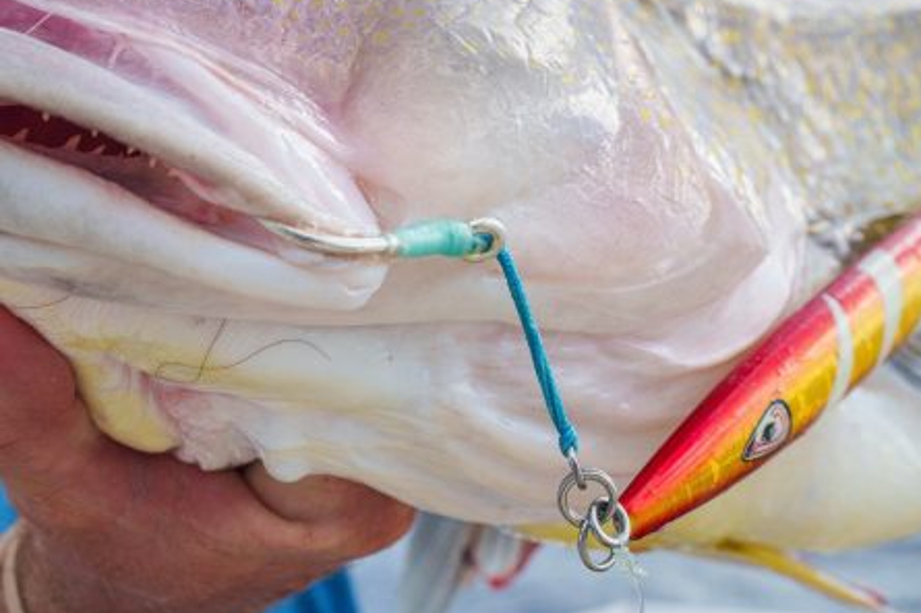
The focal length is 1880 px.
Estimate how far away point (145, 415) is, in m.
0.494
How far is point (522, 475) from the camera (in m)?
0.502
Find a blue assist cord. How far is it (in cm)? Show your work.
Position in the image: (479, 249)
Edge pixels: (433, 218), (578, 446)
Size in the image = √((578 - 433)² + (446 - 218)²) = 270 px
Actual size ≈ 6.3 cm
Distance from the camera = focal length · actual size / size in the image = 1880 · 6.3 / 270 = 43.9 cm
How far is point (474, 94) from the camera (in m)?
0.465
